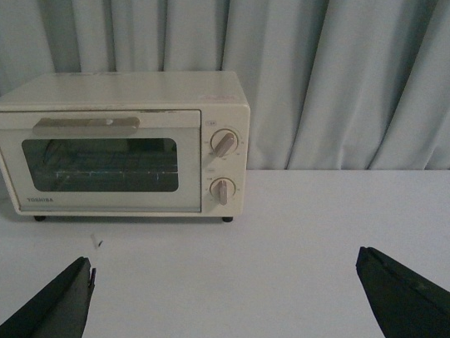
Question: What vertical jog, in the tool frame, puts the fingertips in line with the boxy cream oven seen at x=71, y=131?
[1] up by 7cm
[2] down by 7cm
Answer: 2

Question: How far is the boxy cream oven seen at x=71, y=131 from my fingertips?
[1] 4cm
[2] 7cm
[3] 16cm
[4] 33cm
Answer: 4

